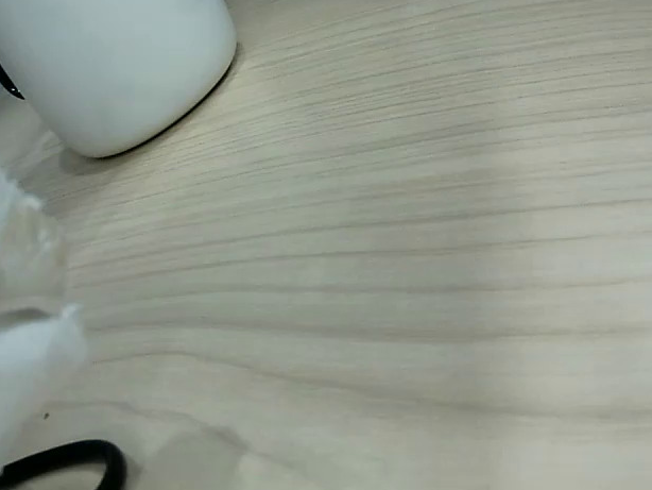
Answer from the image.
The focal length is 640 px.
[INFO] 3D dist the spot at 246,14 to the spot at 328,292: 20.1 cm.
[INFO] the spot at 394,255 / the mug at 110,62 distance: 12.0 cm.
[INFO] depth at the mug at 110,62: 18.3 cm.
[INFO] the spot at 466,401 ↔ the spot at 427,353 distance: 1.2 cm.
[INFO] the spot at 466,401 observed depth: 9.0 cm.
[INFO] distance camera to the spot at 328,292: 12.0 cm.
